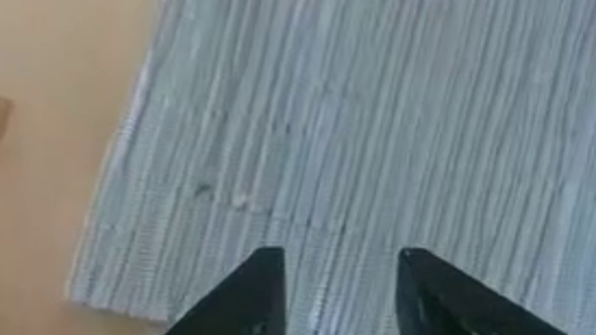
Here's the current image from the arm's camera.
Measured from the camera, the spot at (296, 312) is 16.0 centimetres away.
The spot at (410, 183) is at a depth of 15.7 centimetres.
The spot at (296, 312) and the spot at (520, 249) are 5.1 centimetres apart.
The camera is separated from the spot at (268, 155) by 16.4 centimetres.
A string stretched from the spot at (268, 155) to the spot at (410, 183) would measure 3.3 centimetres.
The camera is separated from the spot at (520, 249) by 15.2 centimetres.
